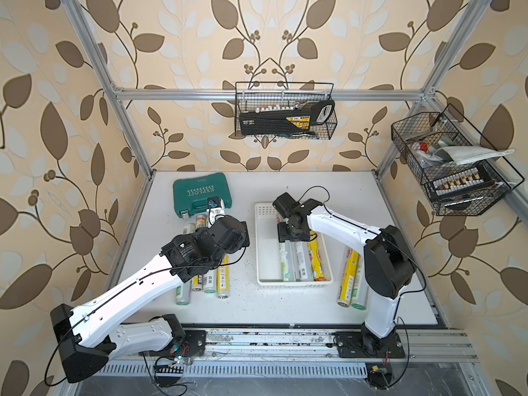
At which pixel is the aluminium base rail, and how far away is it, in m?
(229, 352), 0.741 m
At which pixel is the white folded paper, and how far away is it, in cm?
(459, 155), 65.1 cm
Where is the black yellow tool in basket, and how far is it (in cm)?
(300, 119), 82.9 cm
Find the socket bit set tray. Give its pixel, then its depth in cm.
(466, 180), 67.7 cm
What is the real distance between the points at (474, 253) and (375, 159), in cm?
58.7
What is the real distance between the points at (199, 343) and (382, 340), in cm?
52.2
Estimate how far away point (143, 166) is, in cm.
120.9
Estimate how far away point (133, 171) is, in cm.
115.4
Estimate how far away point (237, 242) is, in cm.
53.8
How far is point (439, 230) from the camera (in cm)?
89.1
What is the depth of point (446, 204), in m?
0.68
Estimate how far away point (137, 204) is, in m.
1.17
